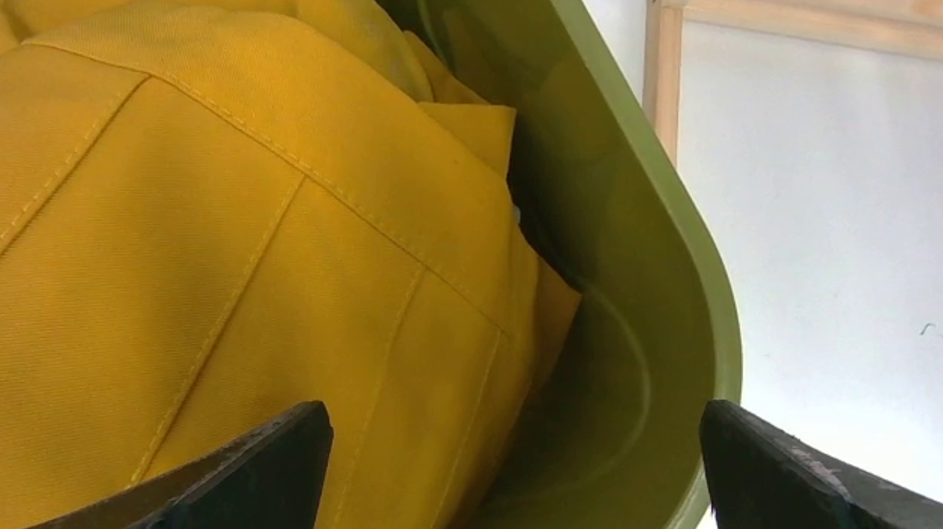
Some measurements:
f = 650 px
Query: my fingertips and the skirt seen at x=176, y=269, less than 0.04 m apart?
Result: No.
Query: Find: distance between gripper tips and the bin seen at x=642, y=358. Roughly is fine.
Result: The fingertips are 8 cm from the bin seen at x=642, y=358.
